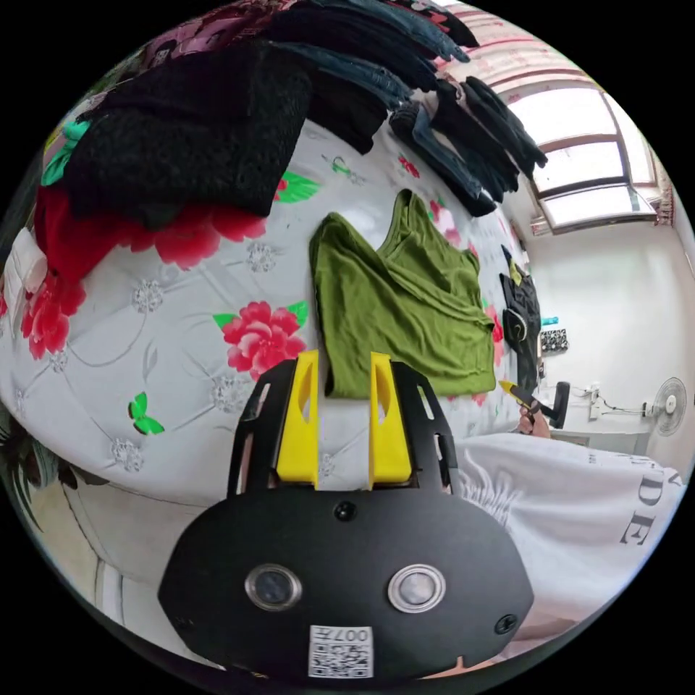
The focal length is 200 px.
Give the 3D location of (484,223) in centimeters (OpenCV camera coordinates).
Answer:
(61.7, -59.3, 69.7)

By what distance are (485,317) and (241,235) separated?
52.8 centimetres

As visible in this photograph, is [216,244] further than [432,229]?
No

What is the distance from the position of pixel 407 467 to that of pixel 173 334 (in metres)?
0.193

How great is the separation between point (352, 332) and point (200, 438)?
18.7 cm

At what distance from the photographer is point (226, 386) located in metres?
0.156

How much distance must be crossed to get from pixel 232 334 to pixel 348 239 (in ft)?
0.574

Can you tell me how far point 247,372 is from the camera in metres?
0.168

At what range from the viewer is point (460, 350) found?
0.373 m

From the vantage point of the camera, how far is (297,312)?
0.661 ft

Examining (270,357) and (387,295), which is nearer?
(270,357)

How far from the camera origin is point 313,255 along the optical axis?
21.4cm

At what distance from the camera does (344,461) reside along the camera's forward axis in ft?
0.698

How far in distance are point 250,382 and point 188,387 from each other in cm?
5.5

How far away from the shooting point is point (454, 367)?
0.352m

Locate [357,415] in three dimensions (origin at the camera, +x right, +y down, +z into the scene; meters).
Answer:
(0.009, 0.071, 0.229)

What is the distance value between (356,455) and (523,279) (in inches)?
51.17

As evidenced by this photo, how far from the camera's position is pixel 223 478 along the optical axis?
0.140m

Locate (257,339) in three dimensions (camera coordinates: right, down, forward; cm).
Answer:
(-8.5, -1.3, 17.7)

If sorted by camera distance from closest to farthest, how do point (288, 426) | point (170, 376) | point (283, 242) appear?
point (288, 426) → point (170, 376) → point (283, 242)

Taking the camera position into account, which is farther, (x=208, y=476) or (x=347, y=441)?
(x=347, y=441)

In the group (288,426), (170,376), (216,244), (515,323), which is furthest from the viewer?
(515,323)

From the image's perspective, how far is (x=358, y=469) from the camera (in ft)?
0.724
